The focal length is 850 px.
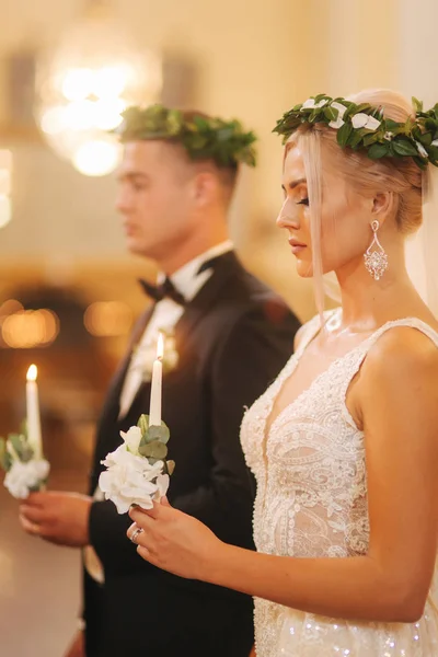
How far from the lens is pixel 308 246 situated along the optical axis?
5.84 ft

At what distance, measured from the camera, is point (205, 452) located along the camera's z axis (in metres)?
2.49

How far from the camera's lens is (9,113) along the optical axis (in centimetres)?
915

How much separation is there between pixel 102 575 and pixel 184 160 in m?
1.40

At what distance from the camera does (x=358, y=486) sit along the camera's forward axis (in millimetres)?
1651

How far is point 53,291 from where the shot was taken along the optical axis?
973cm

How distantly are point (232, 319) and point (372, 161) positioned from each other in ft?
3.01

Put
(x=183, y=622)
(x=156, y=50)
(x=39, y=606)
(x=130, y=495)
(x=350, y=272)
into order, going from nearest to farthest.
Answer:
1. (x=130, y=495)
2. (x=350, y=272)
3. (x=183, y=622)
4. (x=39, y=606)
5. (x=156, y=50)

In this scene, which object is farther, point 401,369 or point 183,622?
point 183,622

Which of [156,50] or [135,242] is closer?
[135,242]

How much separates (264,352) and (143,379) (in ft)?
1.28

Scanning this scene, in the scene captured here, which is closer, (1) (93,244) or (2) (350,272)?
(2) (350,272)

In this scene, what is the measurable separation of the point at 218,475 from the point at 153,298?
77 centimetres

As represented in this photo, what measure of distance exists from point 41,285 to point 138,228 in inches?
278

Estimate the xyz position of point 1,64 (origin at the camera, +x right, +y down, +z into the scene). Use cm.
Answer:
(-232, -282, 905)

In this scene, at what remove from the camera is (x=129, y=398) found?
273 cm

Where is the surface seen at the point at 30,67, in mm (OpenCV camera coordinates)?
(-2012, -2782, 9055)

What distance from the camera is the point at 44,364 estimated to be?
9.74m

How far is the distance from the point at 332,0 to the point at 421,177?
6.65 meters

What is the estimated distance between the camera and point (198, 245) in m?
2.86

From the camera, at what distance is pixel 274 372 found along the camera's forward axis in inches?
98.1

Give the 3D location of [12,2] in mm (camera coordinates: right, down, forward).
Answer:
(-2191, -3458, 9023)

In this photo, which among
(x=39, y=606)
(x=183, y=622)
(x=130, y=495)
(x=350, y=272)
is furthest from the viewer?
(x=39, y=606)
